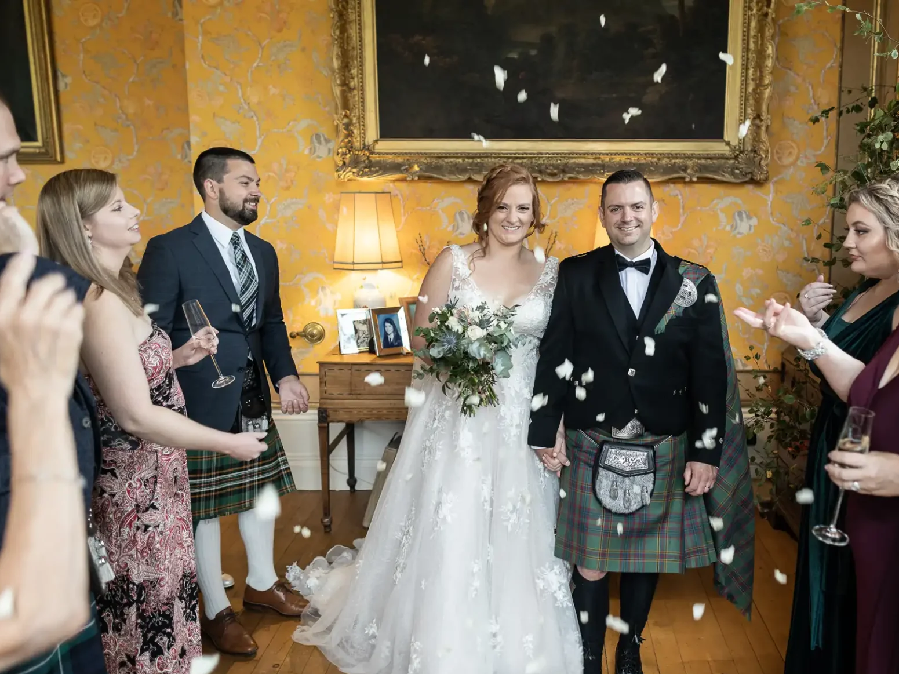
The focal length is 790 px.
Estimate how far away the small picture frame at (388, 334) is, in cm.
397.1
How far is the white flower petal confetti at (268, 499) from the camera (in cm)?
307.6
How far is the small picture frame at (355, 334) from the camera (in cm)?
398.4
